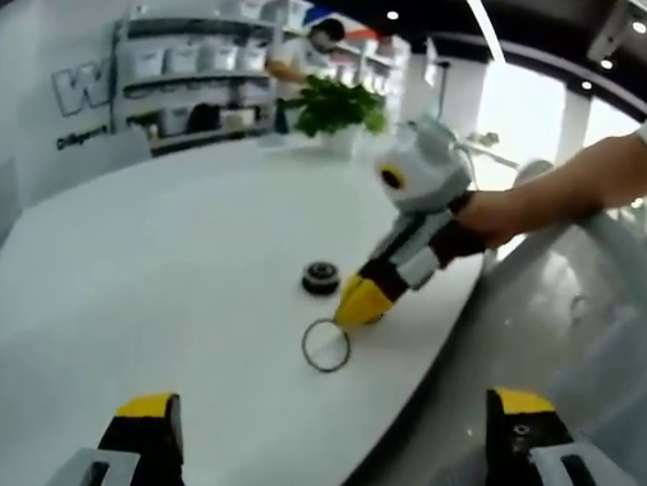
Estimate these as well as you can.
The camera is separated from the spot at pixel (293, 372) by 0.206 m.
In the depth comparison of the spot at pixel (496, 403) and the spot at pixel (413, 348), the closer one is the spot at pixel (496, 403).
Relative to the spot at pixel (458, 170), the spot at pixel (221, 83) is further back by 2.225 m.
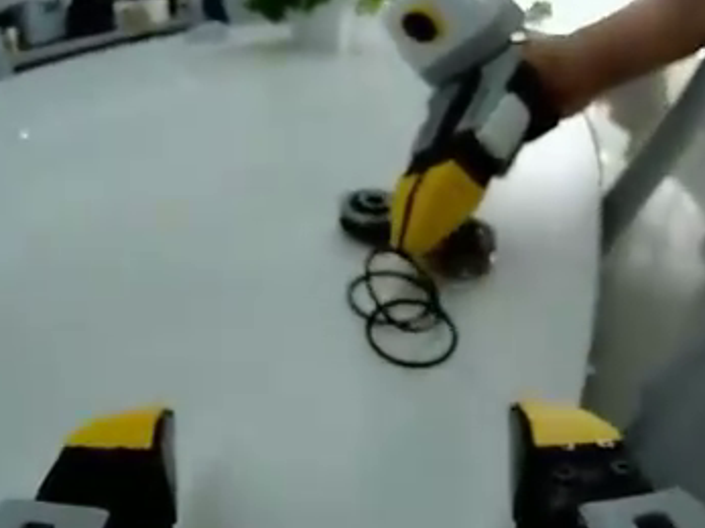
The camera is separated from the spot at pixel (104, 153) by 0.360 m.
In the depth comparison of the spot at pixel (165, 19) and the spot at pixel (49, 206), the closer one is the spot at pixel (49, 206).
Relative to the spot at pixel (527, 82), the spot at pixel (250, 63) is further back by 0.500 m.
